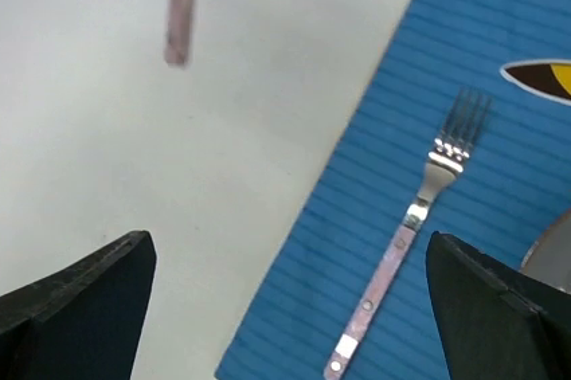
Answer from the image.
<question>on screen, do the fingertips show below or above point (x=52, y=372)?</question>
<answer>In the camera image, the fingertips are above point (x=52, y=372).</answer>
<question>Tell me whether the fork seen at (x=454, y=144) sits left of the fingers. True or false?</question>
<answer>False.</answer>
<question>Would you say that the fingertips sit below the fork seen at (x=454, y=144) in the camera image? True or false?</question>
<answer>True.</answer>
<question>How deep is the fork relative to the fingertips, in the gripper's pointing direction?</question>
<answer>16.4 centimetres or so.</answer>
